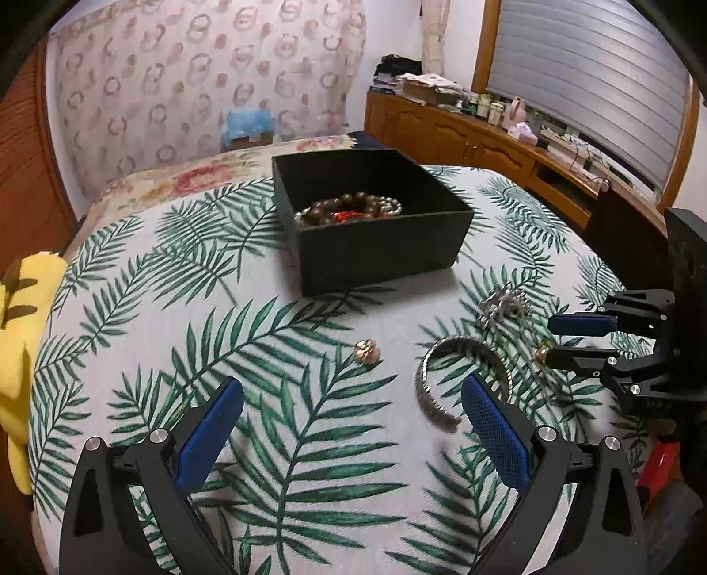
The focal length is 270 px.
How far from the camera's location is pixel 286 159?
0.215 metres

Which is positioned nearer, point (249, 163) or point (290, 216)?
point (290, 216)

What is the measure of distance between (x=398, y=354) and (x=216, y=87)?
2.078 metres

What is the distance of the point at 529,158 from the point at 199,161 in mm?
1577

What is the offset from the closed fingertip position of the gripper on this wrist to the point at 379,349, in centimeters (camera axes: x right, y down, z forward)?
(1.6, -0.6, 3.2)

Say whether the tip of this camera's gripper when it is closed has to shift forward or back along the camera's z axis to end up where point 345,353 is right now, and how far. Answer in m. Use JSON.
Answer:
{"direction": "forward", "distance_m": 0.029}

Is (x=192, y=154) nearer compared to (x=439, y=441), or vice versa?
(x=439, y=441)

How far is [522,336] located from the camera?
0.583 feet

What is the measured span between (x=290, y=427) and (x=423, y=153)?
1836 mm

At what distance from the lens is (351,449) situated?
0.402 feet

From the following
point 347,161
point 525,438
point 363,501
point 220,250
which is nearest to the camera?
point 525,438

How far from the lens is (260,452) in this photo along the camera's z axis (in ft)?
0.380

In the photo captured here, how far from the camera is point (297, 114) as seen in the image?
1.662 metres

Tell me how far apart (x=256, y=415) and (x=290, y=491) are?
0.044 meters

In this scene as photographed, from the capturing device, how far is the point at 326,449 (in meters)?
0.121

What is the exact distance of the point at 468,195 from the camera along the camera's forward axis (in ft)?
1.058

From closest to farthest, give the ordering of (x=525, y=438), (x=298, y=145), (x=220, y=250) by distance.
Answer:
(x=525, y=438) < (x=220, y=250) < (x=298, y=145)

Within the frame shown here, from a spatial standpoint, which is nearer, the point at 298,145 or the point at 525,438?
the point at 525,438

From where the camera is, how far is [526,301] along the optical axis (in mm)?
192

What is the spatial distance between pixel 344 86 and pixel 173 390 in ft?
7.528

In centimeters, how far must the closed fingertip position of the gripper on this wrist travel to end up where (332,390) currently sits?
2.2

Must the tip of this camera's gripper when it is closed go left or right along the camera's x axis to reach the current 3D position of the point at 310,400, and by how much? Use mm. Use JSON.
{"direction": "left", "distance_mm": 23}

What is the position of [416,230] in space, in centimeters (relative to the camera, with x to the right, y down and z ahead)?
(4.1, -4.6, 16.9)

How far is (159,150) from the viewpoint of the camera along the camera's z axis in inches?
52.25

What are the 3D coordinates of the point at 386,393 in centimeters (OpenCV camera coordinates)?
(1.9, 5.1, 14.4)

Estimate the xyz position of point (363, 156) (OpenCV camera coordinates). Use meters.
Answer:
(0.010, -0.142, 0.240)

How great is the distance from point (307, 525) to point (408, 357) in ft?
0.367
